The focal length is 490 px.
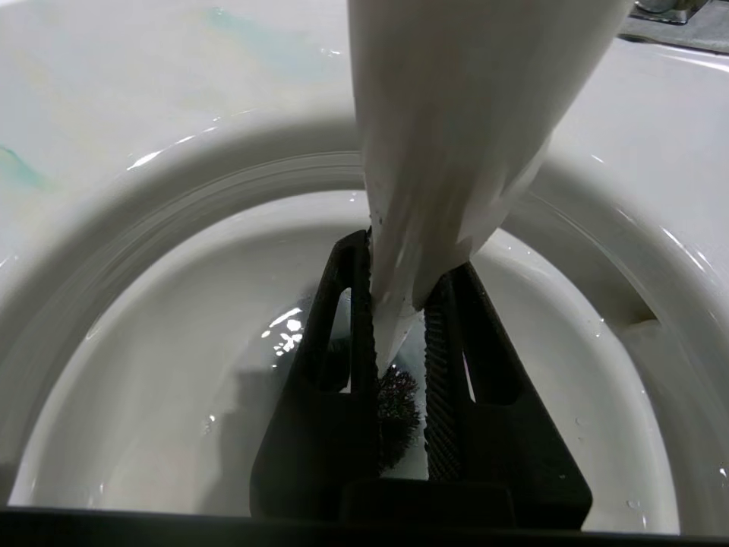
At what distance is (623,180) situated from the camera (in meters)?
0.18

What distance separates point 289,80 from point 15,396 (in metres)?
0.14

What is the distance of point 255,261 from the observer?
23.8cm

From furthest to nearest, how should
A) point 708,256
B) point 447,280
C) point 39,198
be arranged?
point 708,256 → point 39,198 → point 447,280

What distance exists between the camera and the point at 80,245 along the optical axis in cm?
15.6

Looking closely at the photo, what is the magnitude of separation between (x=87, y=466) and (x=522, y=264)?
8.83 inches

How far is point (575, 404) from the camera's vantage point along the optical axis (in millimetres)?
256

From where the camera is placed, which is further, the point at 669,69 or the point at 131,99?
the point at 669,69

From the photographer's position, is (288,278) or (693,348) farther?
(288,278)

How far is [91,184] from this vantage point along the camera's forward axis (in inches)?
5.86

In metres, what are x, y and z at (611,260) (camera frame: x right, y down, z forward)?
(0.103, -0.006, 0.207)

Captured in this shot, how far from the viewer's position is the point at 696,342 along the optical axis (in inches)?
7.37

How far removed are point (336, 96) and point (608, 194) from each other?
103 millimetres

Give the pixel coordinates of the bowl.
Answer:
(86, 227)

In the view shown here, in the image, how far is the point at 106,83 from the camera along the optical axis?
0.506 ft

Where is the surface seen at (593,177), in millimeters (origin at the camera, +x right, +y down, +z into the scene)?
(81, -34, 177)

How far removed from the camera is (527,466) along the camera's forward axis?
0.243 ft

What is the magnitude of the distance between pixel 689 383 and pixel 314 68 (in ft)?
0.62
